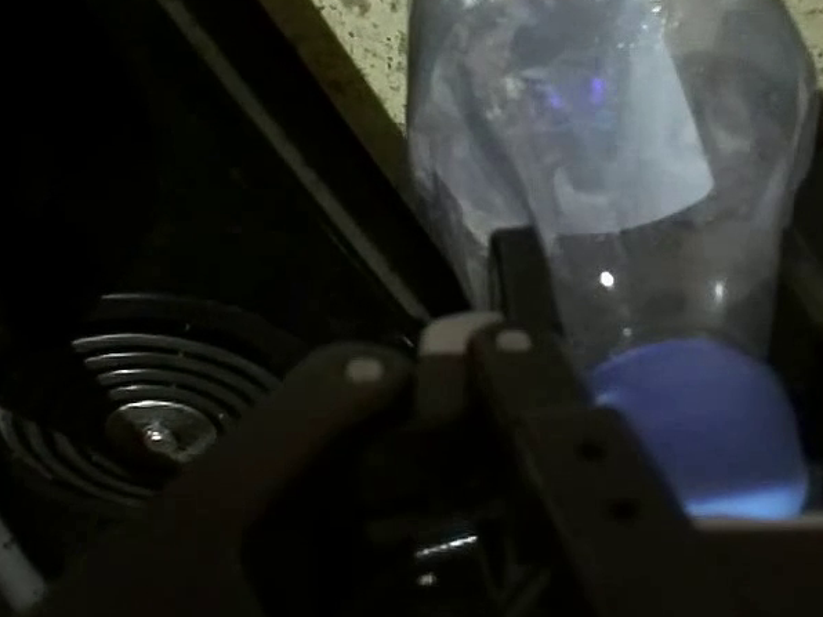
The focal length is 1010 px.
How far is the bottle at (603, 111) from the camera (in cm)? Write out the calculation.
Physical span ≈ 7.1 cm
Edge pixels: (408, 110), (815, 113)
Span in the image = √((815 − 408)² + (113 − 110)²) = 407 px
Distance = focal length × physical span ÷ span in the image = 1010 × 7.1 ÷ 407 = 17.6 cm
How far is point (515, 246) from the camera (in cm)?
15.7
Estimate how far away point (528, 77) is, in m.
0.170
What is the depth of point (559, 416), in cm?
10.3
